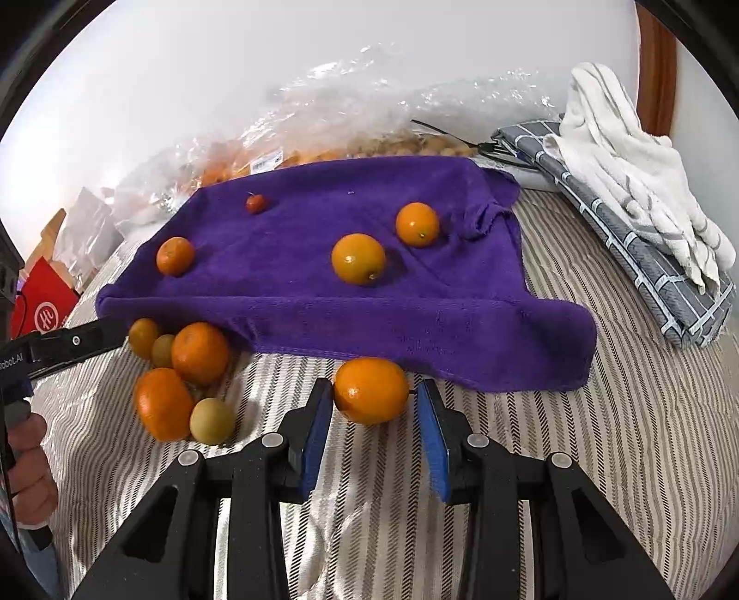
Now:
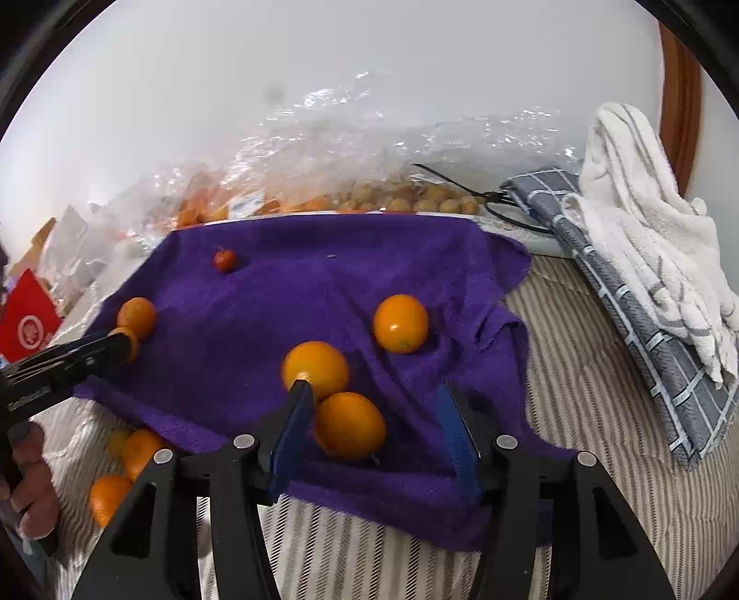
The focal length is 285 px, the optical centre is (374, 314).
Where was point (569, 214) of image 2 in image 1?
[549, 151]
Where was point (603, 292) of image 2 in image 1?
[583, 208]
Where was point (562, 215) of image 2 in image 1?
[543, 151]
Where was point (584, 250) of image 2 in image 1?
[563, 176]
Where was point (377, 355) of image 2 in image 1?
[402, 246]
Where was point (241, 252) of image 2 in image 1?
[269, 197]
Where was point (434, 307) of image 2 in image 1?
[442, 217]
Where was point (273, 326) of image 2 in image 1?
[309, 241]
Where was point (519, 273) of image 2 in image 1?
[511, 197]
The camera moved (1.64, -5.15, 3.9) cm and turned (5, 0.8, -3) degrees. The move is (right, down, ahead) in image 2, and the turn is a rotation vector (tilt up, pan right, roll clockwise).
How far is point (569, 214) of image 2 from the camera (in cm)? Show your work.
Same point in image 1: (549, 151)
Lens distortion: too large to triangulate
Estimated depth ≈ 18.7 cm
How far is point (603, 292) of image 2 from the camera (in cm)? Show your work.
Same point in image 1: (583, 208)
Lens distortion: too large to triangulate
Estimated depth ≈ 16.2 cm
